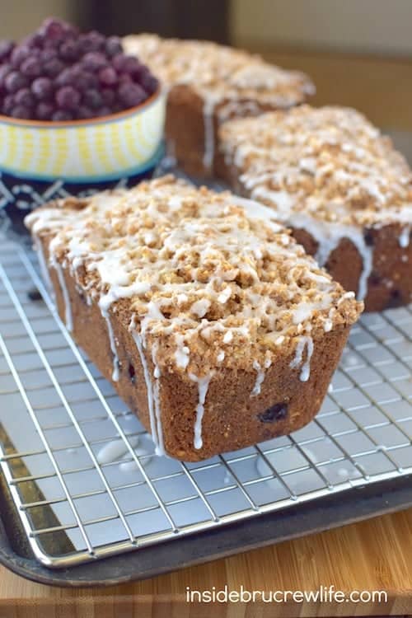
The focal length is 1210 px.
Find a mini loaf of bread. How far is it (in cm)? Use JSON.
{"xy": [196, 312], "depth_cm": 45.3}
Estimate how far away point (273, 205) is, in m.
0.536
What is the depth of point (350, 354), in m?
0.526
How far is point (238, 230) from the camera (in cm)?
49.4
